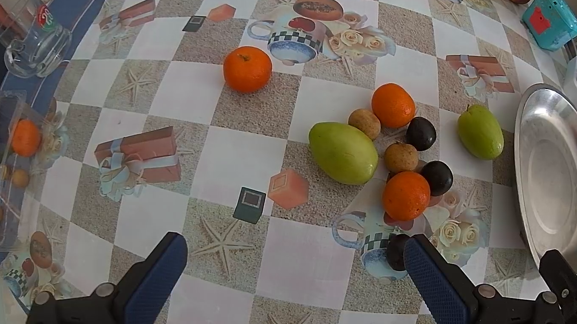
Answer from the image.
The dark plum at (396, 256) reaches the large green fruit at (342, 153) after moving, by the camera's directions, 42 millimetres to the left, 73 millimetres up and 0 millimetres back.
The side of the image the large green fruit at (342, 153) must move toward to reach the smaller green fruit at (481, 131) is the right.
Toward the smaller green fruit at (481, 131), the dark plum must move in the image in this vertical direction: up.
